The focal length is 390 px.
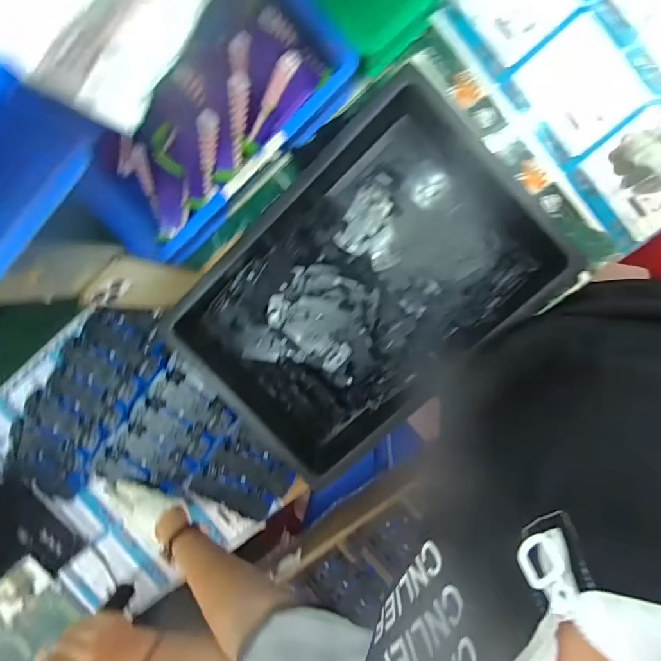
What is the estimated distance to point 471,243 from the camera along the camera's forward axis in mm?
540

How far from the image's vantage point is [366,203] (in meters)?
0.527

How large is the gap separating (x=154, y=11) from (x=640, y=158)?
0.443 m

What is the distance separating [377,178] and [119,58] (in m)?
0.412

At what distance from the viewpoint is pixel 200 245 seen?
1.774ft

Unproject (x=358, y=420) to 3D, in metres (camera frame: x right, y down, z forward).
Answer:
(0.045, 0.144, 0.622)

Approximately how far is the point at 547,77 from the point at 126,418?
0.768 m

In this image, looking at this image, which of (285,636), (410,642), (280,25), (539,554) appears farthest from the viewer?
(280,25)

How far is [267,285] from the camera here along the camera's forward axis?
546 millimetres

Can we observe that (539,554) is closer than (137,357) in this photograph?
Yes

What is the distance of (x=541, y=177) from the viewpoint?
0.523 metres

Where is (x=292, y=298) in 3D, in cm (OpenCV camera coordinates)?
(-5.1, -4.4, 53.2)

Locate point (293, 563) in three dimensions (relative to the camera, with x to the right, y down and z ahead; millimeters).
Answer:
(-70, 442, 740)

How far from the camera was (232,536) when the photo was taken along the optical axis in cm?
66.4

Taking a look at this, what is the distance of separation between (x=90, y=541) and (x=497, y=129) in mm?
937

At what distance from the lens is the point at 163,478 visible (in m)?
0.627

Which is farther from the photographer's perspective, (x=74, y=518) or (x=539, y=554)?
(x=74, y=518)

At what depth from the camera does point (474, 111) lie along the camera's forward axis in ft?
1.716

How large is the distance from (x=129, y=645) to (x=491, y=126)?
0.932 meters

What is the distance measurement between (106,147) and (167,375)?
1.063ft

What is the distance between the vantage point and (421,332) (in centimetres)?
55.0

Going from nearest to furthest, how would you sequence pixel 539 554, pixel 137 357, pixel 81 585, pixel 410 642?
pixel 539 554 < pixel 410 642 < pixel 137 357 < pixel 81 585

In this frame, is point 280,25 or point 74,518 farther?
point 74,518
